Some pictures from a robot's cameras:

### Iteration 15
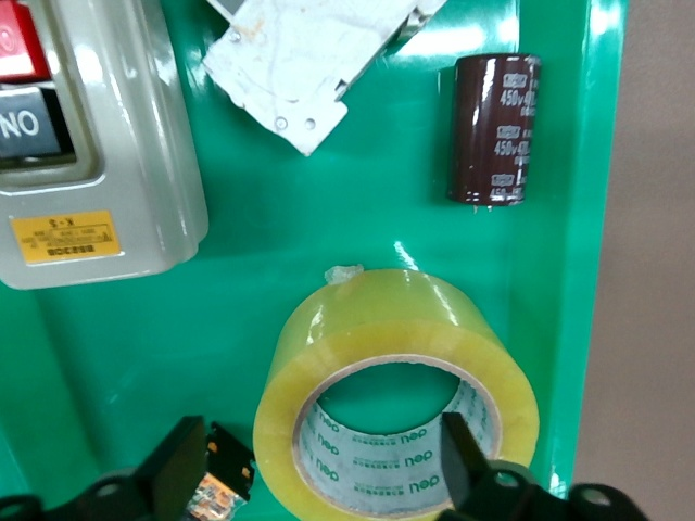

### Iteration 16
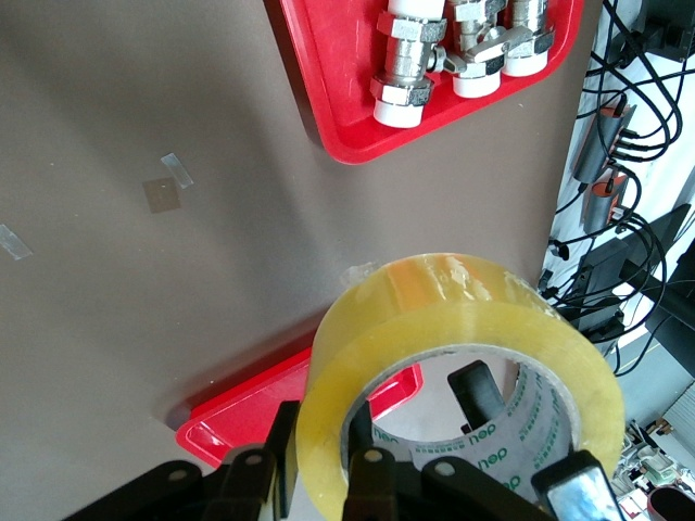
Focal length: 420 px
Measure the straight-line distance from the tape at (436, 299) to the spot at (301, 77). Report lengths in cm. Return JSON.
{"result_cm": 26.3}

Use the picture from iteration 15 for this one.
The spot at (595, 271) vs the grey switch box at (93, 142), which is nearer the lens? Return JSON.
{"result": "grey switch box at (93, 142)"}

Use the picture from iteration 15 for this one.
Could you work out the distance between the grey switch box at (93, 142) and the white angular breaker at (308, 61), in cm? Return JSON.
{"result_cm": 6.7}

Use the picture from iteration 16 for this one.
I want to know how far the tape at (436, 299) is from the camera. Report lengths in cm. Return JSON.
{"result_cm": 12.7}

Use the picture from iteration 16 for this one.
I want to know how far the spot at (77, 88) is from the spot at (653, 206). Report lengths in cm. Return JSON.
{"result_cm": 85.2}

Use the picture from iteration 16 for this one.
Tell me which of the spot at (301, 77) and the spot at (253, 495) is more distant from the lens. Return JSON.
{"result": "spot at (301, 77)"}

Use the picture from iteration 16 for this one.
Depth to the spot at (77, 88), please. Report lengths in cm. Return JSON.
{"result_cm": 27.3}

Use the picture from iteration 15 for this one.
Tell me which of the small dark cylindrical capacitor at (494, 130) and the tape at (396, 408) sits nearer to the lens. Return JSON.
{"result": "small dark cylindrical capacitor"}

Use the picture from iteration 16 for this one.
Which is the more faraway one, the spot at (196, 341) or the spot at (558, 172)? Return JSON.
{"result": "spot at (558, 172)"}

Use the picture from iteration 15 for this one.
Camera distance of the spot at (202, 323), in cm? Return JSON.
{"result_cm": 19.4}

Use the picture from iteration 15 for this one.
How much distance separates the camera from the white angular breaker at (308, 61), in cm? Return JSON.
{"result_cm": 12.8}

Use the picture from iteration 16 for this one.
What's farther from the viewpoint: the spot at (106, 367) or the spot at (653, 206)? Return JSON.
{"result": "spot at (653, 206)"}

